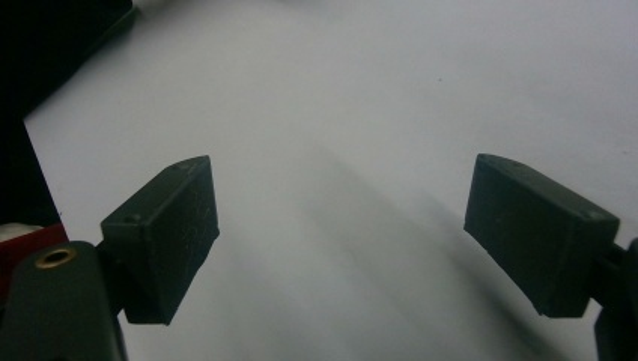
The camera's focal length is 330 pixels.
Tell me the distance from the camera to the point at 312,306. 120 mm
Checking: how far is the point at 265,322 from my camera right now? 123 mm
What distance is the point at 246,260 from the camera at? 139 mm
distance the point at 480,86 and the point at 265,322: 129 mm
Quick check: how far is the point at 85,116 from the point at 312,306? 222 mm
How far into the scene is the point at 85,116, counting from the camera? 234 mm
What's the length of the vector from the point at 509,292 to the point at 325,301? 60 mm
